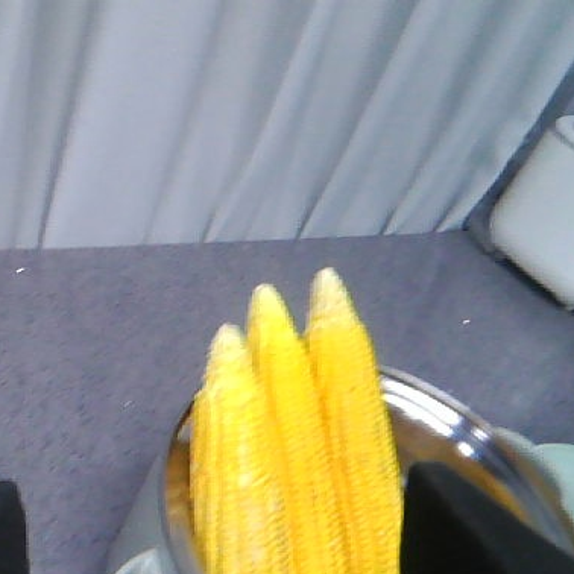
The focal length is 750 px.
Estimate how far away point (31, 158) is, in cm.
63.8
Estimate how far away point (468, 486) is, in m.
0.109
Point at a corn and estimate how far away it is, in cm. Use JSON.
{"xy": [340, 348], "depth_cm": 42.6}
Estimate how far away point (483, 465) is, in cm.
45.4
